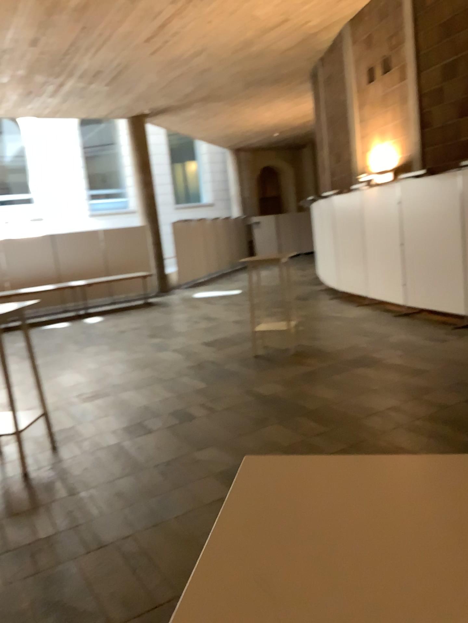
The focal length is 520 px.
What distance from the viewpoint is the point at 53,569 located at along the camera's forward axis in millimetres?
2574

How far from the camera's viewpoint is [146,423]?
4.39 metres

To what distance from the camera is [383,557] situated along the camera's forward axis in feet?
1.98

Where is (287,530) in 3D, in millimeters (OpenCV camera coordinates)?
(71, 292, 676)

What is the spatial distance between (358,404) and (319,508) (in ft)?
12.2

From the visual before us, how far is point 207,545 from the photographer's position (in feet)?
2.16

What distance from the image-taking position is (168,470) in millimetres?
3566

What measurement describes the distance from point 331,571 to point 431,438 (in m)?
3.25

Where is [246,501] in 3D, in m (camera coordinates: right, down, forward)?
(0.02, 0.28, 0.75)

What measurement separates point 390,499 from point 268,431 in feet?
11.0

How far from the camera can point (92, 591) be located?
2.38 m

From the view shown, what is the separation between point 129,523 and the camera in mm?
2932

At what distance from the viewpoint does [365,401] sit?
14.1 feet

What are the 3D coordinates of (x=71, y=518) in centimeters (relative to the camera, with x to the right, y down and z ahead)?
(-94, 125, 305)

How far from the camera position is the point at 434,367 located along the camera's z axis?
488 cm

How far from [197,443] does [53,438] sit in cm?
121
